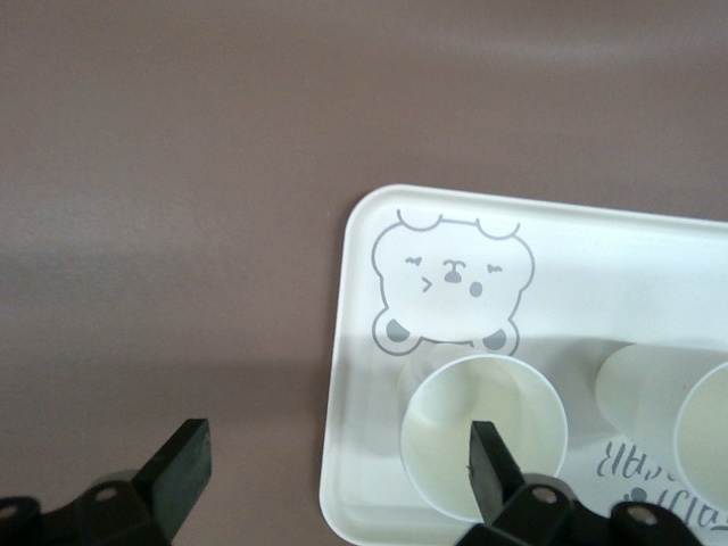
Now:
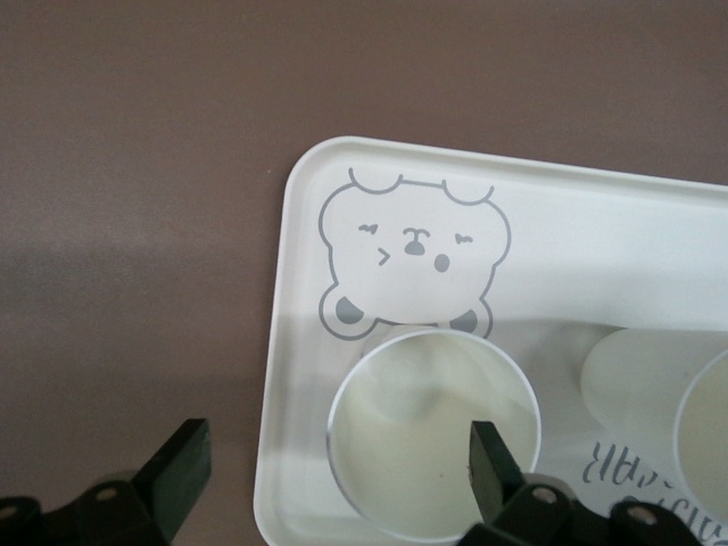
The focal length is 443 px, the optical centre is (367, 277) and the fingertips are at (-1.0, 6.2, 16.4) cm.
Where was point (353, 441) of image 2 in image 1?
[401, 439]
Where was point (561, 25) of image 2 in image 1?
[577, 85]
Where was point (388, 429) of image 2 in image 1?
[430, 430]
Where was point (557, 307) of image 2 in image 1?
[575, 326]
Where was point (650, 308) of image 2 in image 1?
[655, 326]
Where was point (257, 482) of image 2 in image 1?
[322, 476]
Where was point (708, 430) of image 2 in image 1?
[704, 432]
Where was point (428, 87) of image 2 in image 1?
[464, 139]
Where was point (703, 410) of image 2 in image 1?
[700, 414]
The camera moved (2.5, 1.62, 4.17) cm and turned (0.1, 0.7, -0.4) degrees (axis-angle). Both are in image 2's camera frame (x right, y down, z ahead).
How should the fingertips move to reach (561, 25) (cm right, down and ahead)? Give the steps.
In image 1: (577, 85)
Lens distortion: small
Without the rotation = (577, 85) rotated by (-0.1, -0.7, 0.4) degrees = (572, 88)
Parallax in y = 88 - 25 = 63 px
Pixels from centre = 88 - 277 = -189 px
Depth = (focal length * move down - pixels from centre * move ahead) / parallax = (443 * 1.62 - (-189) * 4.17) / 63 = (717.66 - (-788.13)) / 63 = 1505.79 / 63 = 23.9 cm
Right of the camera ≈ 10.6 cm
Down from the camera ≈ -13.8 cm
From the fingertips = (right, down, depth) - fingertips = (10.6, -13.8, 23.9) - (-1.0, 6.2, 16.4) = (11.6, -20.0, 7.5) cm
Is that point where the fingertips would close? no
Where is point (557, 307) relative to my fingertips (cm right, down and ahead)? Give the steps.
In image 1: (575, 326)
Lens distortion: small
Without the rotation = (575, 326) rotated by (-0.1, -0.7, 0.4) degrees = (568, 328)
Parallax in y = 328 - 307 = 21 px
Pixels from centre = 328 - 277 = 51 px
Depth = (focal length * move down - pixels from centre * move ahead) / parallax = (443 * 1.62 - 51 * 4.17) / 21 = (717.66 - 212.67) / 21 = 504.99 / 21 = 24.0 cm
Right of the camera = (x - centre x) * depth / focal length = (557 - 367) * 24.0 / 443 = 10.3 cm
Down from the camera = (y - centre y) * depth / focal length = (307 - 277) * 24.0 / 443 = 1.6 cm
From the fingertips = (right, down, depth) - fingertips = (10.3, 1.6, 24.0) - (-1.0, 6.2, 16.4) = (11.3, -4.6, 7.6) cm
Is that point where the fingertips would close? no
